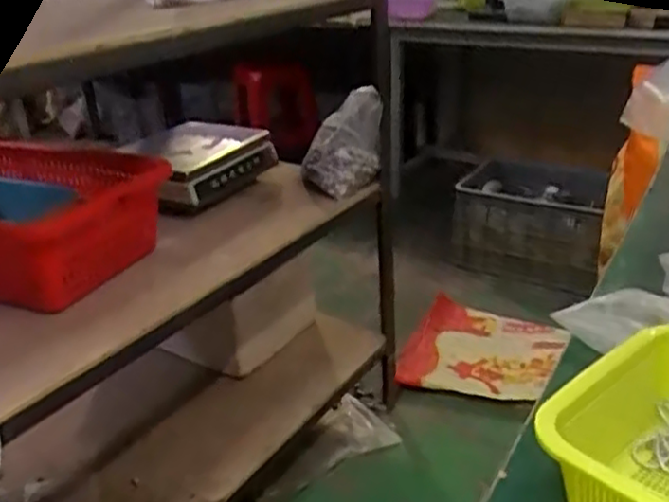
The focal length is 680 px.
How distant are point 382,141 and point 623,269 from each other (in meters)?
0.796

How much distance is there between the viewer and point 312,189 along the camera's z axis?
4.815ft

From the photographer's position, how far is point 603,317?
62.4cm

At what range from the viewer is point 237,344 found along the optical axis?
5.095 feet

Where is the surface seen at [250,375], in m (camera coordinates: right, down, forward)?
(-0.186, 0.276, 1.507)

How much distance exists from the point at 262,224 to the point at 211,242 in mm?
101

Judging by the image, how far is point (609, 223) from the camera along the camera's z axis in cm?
133.3

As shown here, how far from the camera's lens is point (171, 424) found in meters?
1.387

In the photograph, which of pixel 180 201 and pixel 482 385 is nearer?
pixel 180 201

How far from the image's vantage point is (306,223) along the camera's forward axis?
4.134ft

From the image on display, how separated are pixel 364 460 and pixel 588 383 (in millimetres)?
1128

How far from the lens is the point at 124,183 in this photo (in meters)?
1.222

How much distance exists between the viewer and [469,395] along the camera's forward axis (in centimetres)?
162.3

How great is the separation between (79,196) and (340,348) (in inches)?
27.22

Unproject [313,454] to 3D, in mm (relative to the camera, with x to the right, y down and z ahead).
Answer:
(-46, 440, 1472)

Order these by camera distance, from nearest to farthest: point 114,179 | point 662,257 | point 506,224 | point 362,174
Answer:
point 662,257
point 114,179
point 362,174
point 506,224

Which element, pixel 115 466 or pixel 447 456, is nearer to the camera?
pixel 115 466

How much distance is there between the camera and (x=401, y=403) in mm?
1628

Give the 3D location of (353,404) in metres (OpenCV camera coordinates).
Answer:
(0.047, 0.376, 1.658)

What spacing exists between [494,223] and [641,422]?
1631 mm

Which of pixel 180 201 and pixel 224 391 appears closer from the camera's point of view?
pixel 180 201

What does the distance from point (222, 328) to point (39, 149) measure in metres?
0.556

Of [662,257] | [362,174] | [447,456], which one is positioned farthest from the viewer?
[447,456]
